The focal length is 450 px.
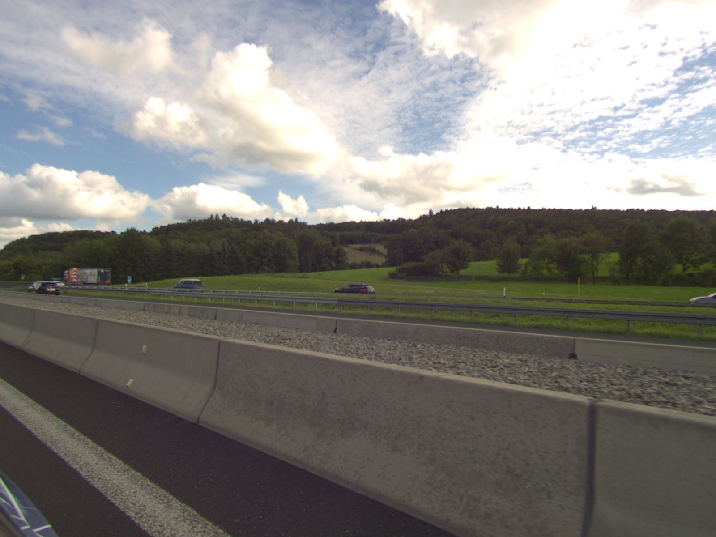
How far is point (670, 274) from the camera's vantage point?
66.1m

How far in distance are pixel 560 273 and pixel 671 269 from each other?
1488 cm

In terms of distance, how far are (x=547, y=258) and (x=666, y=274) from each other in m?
16.7

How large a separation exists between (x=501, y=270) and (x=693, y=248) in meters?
28.4

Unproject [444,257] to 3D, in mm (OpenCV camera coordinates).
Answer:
(15438, -1834, 79723)

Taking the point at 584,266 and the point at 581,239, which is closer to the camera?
the point at 584,266

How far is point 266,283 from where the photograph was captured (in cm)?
7728

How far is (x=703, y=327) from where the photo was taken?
14096 mm

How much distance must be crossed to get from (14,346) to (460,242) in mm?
72869

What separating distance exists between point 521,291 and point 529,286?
20.1 feet

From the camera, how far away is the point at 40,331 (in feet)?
28.6

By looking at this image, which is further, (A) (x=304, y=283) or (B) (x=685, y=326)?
(A) (x=304, y=283)

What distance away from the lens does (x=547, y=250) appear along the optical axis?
7181cm

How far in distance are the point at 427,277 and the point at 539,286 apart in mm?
19497

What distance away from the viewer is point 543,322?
17126 millimetres

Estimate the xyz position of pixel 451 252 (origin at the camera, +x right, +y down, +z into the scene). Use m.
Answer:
(16.25, -2.73, 76.94)

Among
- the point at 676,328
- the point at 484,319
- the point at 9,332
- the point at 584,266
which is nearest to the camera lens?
the point at 9,332

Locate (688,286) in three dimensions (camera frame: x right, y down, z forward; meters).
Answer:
(48.88, 2.60, 65.80)

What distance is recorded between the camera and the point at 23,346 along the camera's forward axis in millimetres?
8873

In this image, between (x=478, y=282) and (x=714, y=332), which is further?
(x=478, y=282)

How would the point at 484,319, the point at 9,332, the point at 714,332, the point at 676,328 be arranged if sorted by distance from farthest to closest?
the point at 484,319 > the point at 676,328 > the point at 714,332 > the point at 9,332

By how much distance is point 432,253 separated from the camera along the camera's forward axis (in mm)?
75027

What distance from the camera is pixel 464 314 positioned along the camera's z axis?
23.0m
